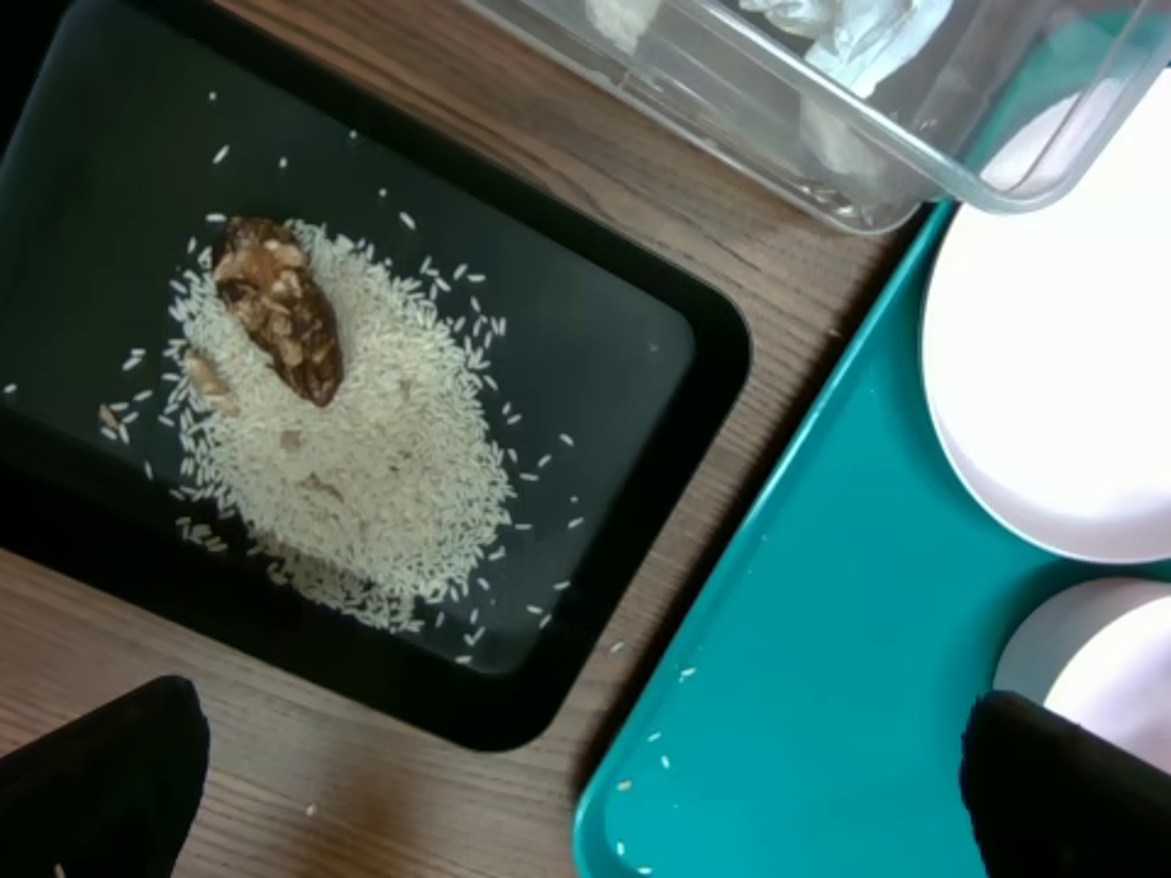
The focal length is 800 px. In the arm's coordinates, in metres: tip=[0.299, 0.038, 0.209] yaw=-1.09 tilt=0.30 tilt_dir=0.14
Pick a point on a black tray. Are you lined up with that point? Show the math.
Black tray: pixel (45, 184)
Where the gripper would land: (527, 434)
Offset right in the image ~ -0.166 m
Offset up in the image ~ 0.089 m
Image right, in the arm's axes = (cos(yaw), sin(yaw)) = (cos(-1.09), sin(-1.09)) = (0.462, -0.887)
Image up, in the arm's axes = (-sin(yaw), cos(yaw)) = (0.887, 0.462)
Move = offset right * image right + offset up * image up = -0.166 * (0.462, -0.887) + 0.089 * (0.887, 0.462) = (0.002, 0.188) m
Target = tip + move = (0.299, 0.038) + (0.002, 0.188) = (0.301, 0.226) m
Distance to move = sqrt(0.002**2 + 0.188**2) = 0.188 m
Lined up (within 0.02 m)? 0.188 >= 0.02, so no
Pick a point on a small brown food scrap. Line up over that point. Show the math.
Small brown food scrap: pixel (274, 296)
Where the gripper would land: (527, 434)
Offset right in the image ~ -0.085 m
Offset up in the image ~ 0.051 m
Image right, in the arm's axes = (cos(yaw), sin(yaw)) = (cos(-1.09), sin(-1.09)) = (0.462, -0.887)
Image up, in the arm's axes = (-sin(yaw), cos(yaw)) = (0.887, 0.462)
Move = offset right * image right + offset up * image up = -0.085 * (0.462, -0.887) + 0.051 * (0.887, 0.462) = (0.006, 0.099) m
Target = tip + move = (0.299, 0.038) + (0.006, 0.099) = (0.305, 0.137) m
Distance to move = sqrt(0.006**2 + 0.099**2) = 0.099 m
Lined up before moving (within 0.02 m)? 0.099 >= 0.02, so no
